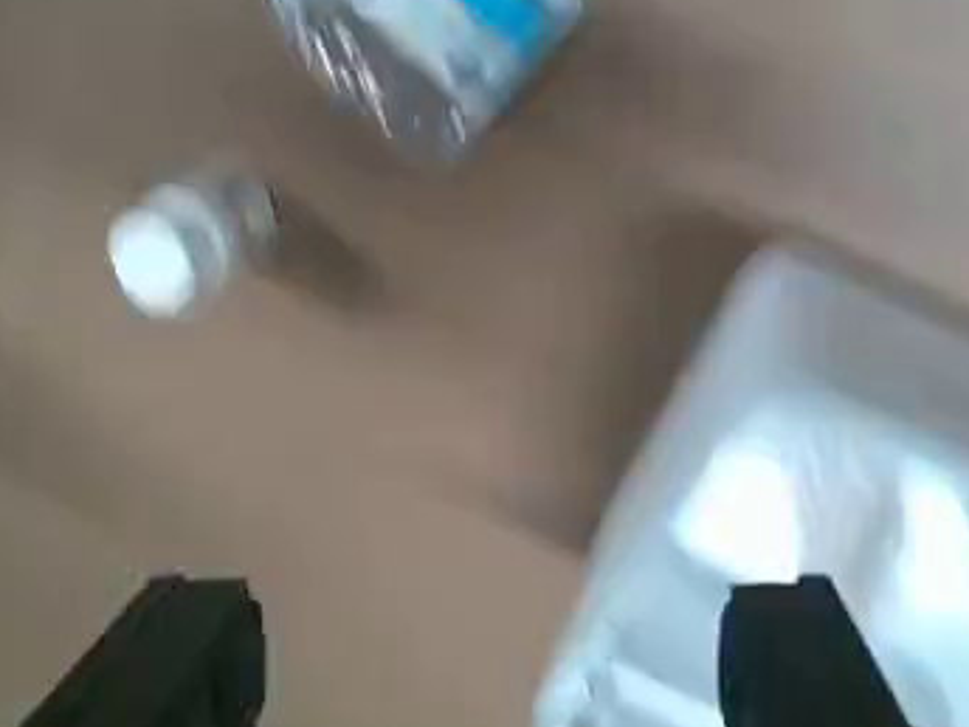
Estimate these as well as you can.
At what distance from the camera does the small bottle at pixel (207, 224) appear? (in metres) 0.352 m
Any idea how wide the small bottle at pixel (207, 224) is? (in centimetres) 3.9 cm
